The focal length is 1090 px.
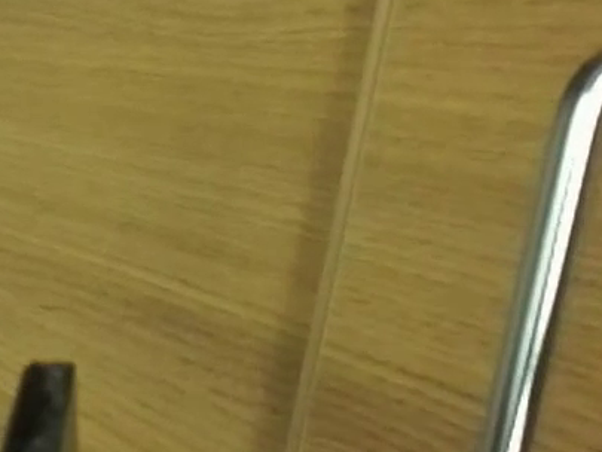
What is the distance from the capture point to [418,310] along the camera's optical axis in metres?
0.249

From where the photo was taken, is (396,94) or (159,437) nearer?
(396,94)

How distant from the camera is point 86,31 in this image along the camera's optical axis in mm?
369

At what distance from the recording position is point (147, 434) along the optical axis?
0.322 meters

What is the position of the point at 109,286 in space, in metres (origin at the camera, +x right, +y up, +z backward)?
(-0.062, -0.019, -0.343)

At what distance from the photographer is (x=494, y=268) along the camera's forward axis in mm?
235

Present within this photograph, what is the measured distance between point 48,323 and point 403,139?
0.167 metres

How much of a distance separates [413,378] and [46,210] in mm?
178

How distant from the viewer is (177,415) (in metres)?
0.312

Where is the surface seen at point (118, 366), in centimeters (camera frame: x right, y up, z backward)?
(-5.8, -4.4, -33.7)

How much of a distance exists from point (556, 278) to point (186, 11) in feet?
0.550

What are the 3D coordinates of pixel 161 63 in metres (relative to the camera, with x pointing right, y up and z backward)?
(-0.043, 0.050, -0.333)

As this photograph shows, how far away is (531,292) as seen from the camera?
0.198m

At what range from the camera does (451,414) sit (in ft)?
0.786

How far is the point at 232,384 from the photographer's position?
29.5 cm

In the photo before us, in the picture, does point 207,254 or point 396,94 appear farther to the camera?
point 207,254

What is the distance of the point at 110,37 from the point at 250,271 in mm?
109

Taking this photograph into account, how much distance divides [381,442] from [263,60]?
108 millimetres

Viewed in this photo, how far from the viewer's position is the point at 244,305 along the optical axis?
29.5 cm

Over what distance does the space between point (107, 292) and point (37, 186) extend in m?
0.062
